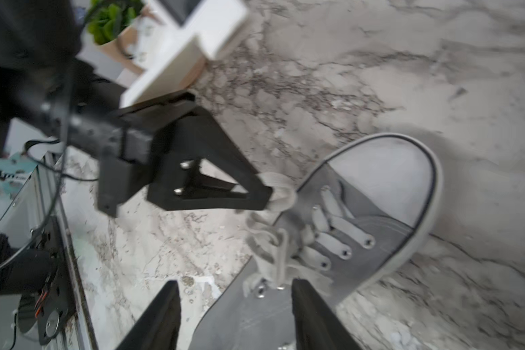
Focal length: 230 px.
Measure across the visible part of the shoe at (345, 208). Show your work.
Physical span ≈ 21.9 cm
Edges: (203, 317), (426, 147)
Apparent span = √((426 - 203)² + (317 - 147)²) = 280 px
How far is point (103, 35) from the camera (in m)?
0.31
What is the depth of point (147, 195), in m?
0.16
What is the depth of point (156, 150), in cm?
13.2
